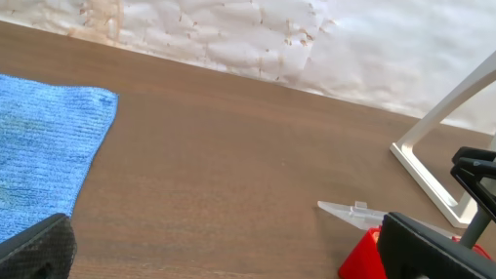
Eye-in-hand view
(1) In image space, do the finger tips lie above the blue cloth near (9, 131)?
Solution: No.
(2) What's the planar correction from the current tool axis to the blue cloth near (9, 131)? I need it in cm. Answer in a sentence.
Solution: It's 23.2 cm left and 8.5 cm down.
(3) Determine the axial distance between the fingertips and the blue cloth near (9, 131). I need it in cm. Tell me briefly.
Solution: Still 19.9 cm.
